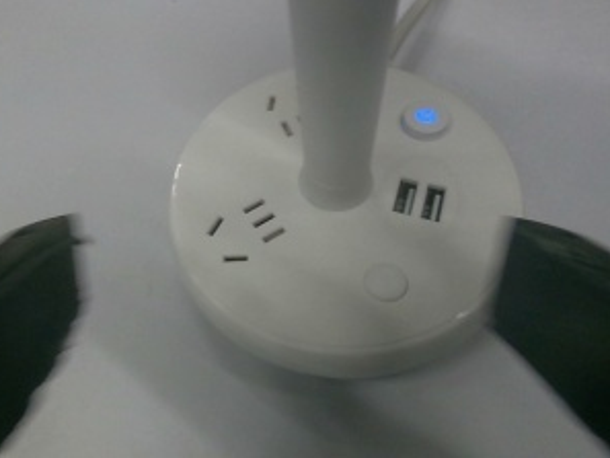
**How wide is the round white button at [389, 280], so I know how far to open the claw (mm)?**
12 mm.

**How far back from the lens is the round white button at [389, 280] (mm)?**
131 mm.

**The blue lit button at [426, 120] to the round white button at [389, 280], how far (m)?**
0.062 m.

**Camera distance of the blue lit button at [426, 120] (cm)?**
15.5 cm.

